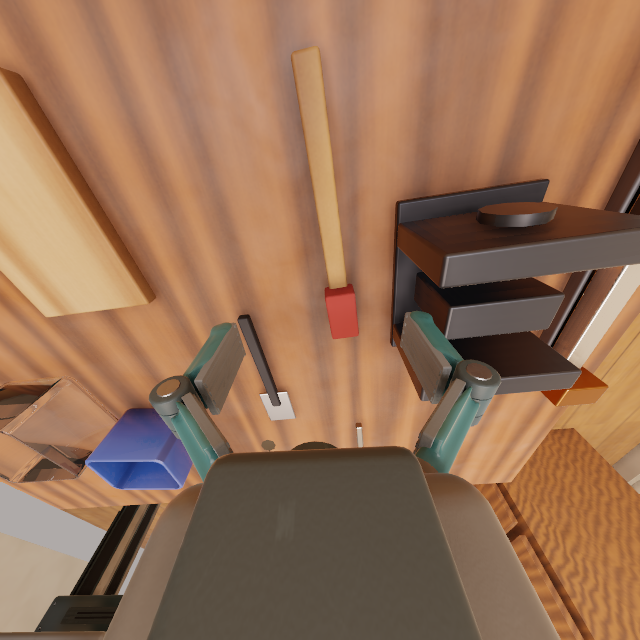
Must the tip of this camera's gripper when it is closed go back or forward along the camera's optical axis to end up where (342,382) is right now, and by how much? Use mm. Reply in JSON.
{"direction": "forward", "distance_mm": 107}

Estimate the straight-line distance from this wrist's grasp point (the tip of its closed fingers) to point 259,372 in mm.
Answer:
115

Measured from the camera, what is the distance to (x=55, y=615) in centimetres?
62.5

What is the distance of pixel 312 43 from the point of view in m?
0.109

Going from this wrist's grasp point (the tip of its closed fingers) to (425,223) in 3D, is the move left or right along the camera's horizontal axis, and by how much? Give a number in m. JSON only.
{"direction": "right", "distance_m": 0.063}

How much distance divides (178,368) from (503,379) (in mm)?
272

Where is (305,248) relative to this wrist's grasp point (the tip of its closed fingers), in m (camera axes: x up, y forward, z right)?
(0.060, 0.028, -0.011)

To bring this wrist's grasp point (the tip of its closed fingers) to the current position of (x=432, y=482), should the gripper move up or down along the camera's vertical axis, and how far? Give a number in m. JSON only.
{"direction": "down", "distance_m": 0.027}

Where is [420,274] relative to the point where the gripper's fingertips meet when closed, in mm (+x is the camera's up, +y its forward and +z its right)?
(40, 25, 71)

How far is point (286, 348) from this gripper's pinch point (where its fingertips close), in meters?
0.089

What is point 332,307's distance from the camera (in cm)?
16.6

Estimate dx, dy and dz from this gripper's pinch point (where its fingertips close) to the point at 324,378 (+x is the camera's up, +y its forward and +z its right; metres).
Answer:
(-0.054, 0.104, 0.004)

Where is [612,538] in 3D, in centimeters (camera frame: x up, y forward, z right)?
(-109.2, 112.8, 146.2)

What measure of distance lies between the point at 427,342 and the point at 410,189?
0.333 feet

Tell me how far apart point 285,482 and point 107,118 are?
198mm

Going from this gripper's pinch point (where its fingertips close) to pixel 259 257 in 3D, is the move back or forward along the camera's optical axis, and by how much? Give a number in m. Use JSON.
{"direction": "forward", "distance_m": 0.031}

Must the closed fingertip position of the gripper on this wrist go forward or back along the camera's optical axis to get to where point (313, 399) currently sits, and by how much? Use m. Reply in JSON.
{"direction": "forward", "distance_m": 0.123}

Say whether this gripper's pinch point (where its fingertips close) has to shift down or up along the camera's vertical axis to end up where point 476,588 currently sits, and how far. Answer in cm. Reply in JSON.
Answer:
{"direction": "down", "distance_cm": 3.4}

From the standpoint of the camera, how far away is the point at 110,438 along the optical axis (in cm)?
23.3

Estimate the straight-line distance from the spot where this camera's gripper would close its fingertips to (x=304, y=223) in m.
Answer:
0.077
